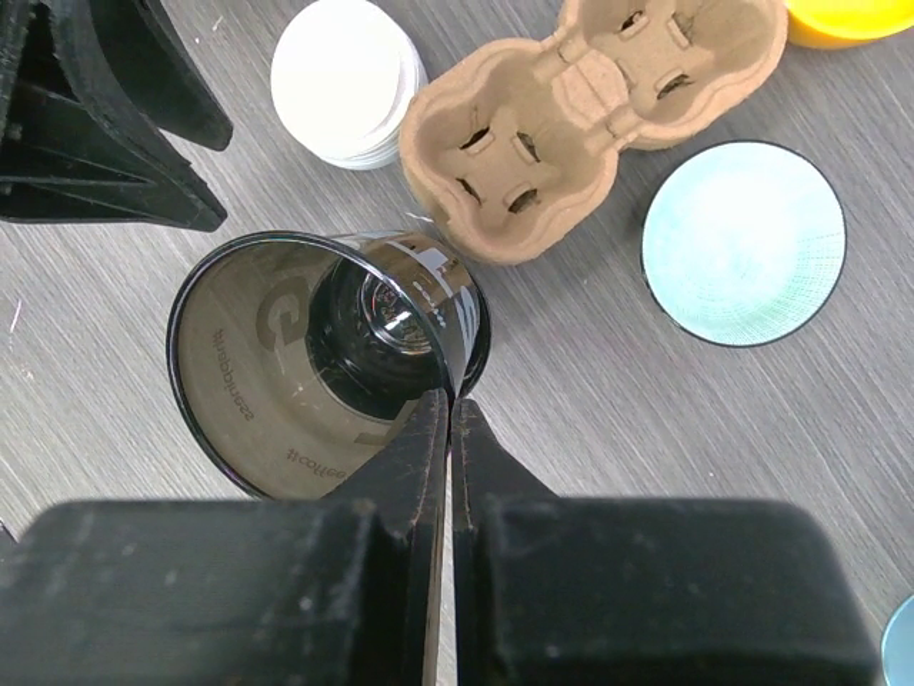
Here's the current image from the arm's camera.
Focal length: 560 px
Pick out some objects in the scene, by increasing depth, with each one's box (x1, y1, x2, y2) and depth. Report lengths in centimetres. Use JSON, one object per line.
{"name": "white plastic lid", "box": [271, 0, 418, 159], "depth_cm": 32.1}
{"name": "cardboard cup carrier", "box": [400, 0, 788, 264], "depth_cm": 33.1}
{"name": "light blue cup", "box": [643, 141, 847, 347], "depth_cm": 34.1}

